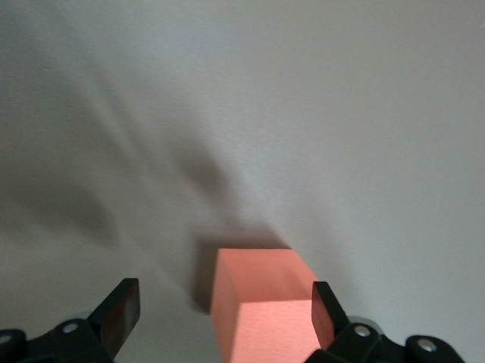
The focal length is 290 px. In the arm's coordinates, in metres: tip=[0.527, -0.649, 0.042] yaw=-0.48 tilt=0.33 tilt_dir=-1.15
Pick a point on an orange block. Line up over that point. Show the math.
Orange block: pixel (261, 293)
Going straight down, the gripper lands at: (212, 251)
Gap right in the picture ≈ 0.021 m
Gap up in the picture ≈ -0.003 m
Picture right, in the arm's axes = (cos(yaw), sin(yaw)) = (cos(-0.48), sin(-0.48)) = (0.887, -0.462)
Picture up, in the arm's axes = (-sin(yaw), cos(yaw)) = (0.462, 0.887)
Move = gap right × picture right + gap up × picture up = 0.021 × (0.887, -0.462) + (-0.003) × (0.462, 0.887) = (0.017, -0.012) m
New position = tip + move = (0.527, -0.649) + (0.017, -0.012) = (0.544, -0.661) m
Length of the move = √(0.017² + (-0.012)²) = 0.021 m
Lined up before moving (within 0.02 m)? 0.021 ≥ 0.02, so no
